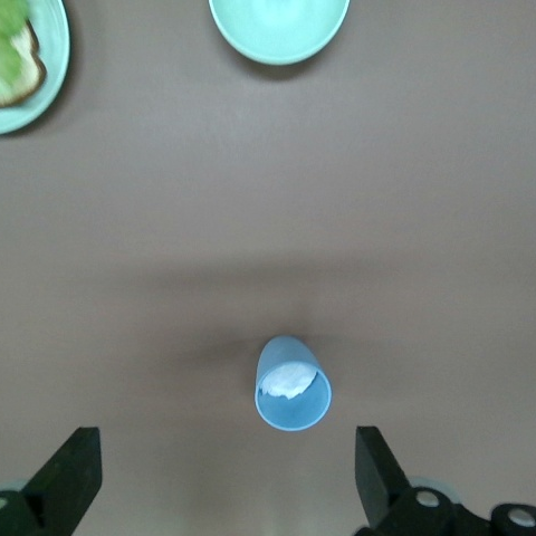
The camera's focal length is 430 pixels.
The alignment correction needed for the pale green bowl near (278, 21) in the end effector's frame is 3 cm right and 30 cm up.
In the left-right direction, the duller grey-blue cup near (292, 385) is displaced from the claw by 5 cm right.
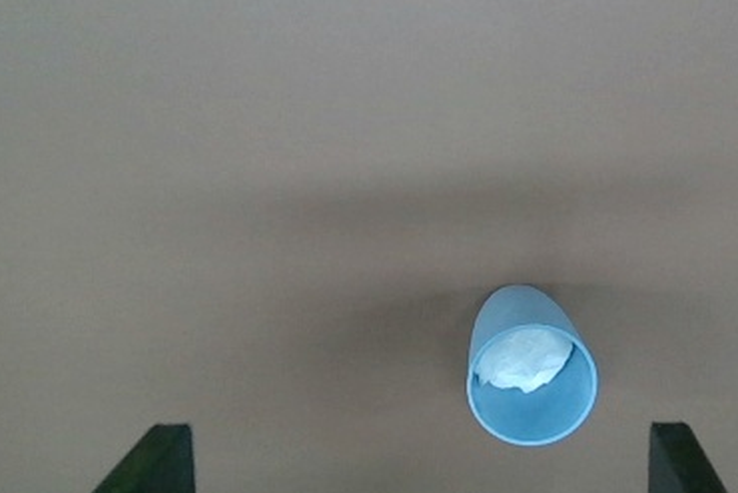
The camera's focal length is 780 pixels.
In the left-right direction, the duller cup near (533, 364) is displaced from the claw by 5 cm right.
